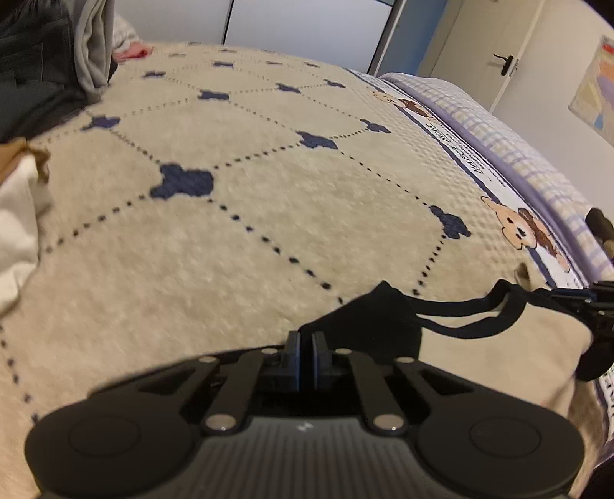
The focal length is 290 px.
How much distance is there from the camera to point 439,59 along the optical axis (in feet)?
5.770

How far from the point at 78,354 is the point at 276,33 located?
1.662 meters

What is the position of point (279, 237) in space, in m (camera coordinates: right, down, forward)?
(-0.020, -0.026, 0.218)

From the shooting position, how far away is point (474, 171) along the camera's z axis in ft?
1.715

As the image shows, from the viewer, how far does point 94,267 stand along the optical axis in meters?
0.157

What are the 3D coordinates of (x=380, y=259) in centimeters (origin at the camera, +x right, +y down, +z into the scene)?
(6.4, -1.0, 23.7)

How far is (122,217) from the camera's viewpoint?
190mm

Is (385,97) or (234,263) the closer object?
(234,263)

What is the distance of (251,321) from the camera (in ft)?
0.545

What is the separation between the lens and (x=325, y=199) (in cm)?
27.2

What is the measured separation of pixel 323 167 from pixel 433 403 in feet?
0.964

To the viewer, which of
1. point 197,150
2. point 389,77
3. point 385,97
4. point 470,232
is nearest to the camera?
point 197,150

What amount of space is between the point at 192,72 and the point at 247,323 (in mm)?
619

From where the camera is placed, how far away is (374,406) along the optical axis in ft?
0.215

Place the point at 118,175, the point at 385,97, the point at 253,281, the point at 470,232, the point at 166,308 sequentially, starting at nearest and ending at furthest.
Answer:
the point at 166,308 < the point at 253,281 < the point at 118,175 < the point at 470,232 < the point at 385,97

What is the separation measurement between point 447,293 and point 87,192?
34.0cm

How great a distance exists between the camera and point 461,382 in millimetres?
75

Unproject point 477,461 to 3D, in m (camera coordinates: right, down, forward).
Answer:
(0.036, 0.040, 0.042)

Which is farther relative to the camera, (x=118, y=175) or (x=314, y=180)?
(x=314, y=180)

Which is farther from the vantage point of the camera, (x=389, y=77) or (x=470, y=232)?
(x=389, y=77)

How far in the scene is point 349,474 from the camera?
1.76 inches

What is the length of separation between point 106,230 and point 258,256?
12.1 centimetres

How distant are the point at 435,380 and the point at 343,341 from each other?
7.6cm
